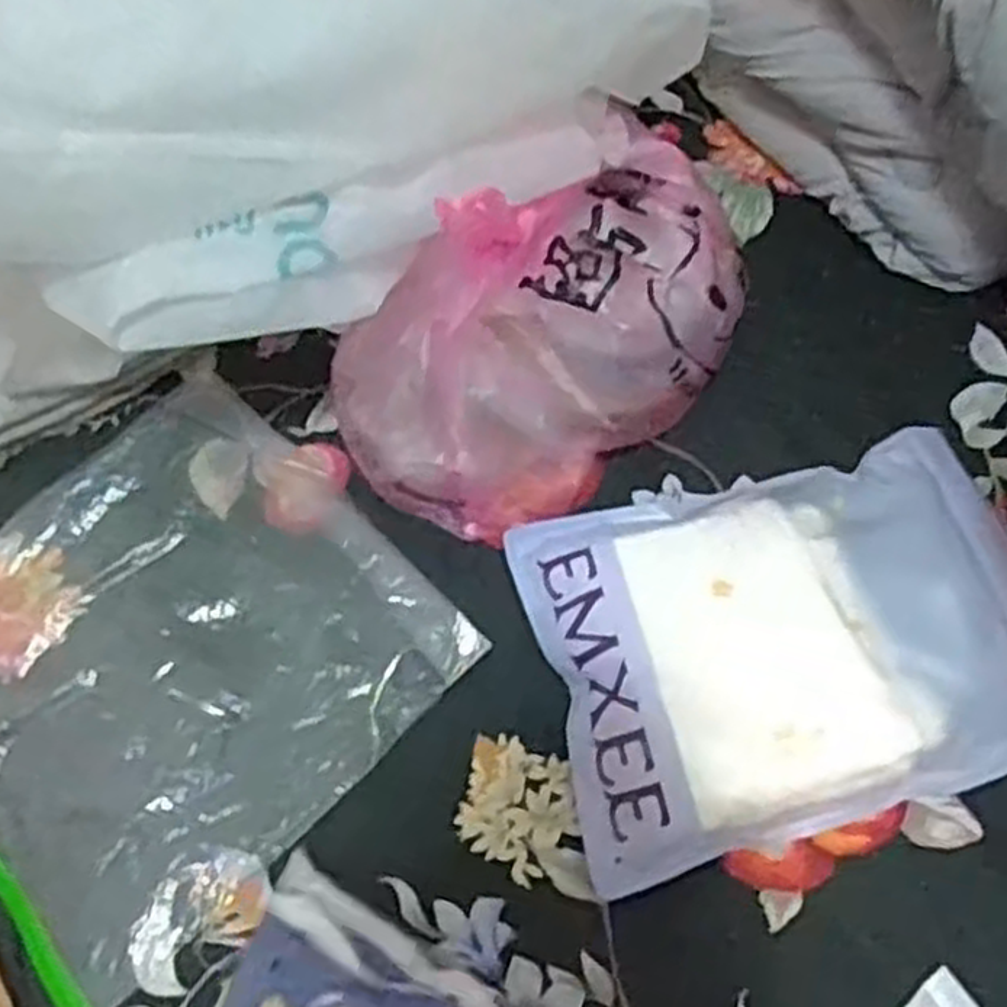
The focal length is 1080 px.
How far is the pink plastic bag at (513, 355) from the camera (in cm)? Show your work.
Opposite edges: (362, 477), (705, 180)
Real size: about 26.0 cm
Apparent size = sqrt((705 - 362)^2 + (477 - 180)^2) = 454 px
Depth = focal length * real size / apparent size = 1080 * 26.0 / 454 = 61.9 cm
